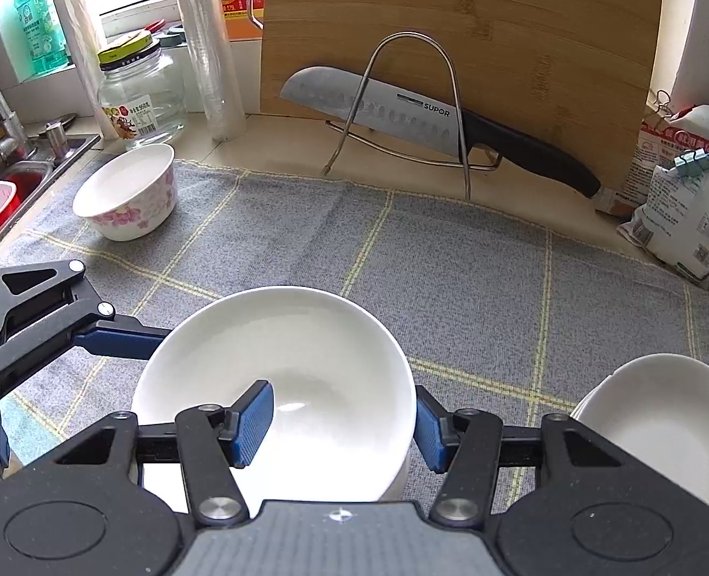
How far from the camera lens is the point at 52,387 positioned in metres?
0.24

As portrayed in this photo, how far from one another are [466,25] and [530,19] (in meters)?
0.06

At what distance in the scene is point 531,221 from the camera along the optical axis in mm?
336

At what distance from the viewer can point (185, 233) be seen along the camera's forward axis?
34.3 cm

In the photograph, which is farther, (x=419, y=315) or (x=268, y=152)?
(x=268, y=152)

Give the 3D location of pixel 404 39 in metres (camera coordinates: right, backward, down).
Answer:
(0.043, -0.288, -0.208)

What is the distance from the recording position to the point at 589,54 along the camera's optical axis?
9.58 inches

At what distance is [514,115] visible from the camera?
29.4cm

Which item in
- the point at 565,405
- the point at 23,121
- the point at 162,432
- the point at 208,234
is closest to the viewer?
the point at 162,432

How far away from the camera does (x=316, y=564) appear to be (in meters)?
0.04

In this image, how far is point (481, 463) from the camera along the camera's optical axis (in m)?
0.07

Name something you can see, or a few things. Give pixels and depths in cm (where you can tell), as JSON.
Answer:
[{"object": "knife", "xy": [408, 110], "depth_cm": 31.6}, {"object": "grey checked cloth", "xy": [462, 273], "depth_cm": 30.2}, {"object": "white bowl", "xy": [289, 360], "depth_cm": 15.8}, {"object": "floral bowl", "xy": [126, 192]}, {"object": "cutting board", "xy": [462, 8], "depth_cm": 26.1}]

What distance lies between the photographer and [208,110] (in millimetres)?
419

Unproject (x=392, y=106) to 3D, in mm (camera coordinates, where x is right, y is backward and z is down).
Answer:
(33, -320, -156)

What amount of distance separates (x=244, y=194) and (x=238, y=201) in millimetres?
12

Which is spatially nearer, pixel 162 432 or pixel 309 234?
pixel 162 432

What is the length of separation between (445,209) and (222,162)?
0.25m

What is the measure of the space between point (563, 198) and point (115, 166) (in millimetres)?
459
